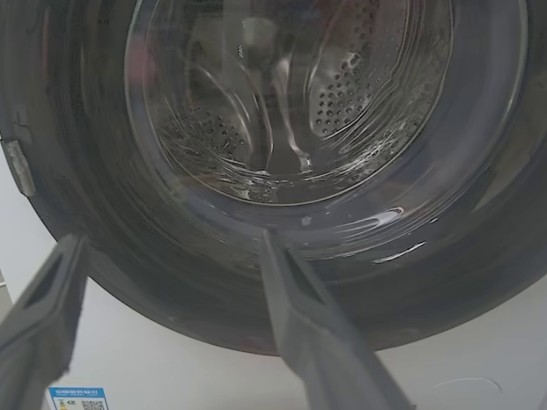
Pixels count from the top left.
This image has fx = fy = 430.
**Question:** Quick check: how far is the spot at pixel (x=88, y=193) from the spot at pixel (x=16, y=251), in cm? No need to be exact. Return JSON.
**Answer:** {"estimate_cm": 12}

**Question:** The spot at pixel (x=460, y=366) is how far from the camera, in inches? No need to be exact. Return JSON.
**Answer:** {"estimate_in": 21}

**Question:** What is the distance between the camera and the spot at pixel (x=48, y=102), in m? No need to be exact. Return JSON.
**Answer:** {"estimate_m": 0.30}

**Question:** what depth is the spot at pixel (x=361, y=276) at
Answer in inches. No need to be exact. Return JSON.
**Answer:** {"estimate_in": 16}

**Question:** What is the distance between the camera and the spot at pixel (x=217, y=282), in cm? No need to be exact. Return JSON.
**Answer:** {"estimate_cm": 39}

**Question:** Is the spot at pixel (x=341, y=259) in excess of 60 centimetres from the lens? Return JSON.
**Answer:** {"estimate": false}

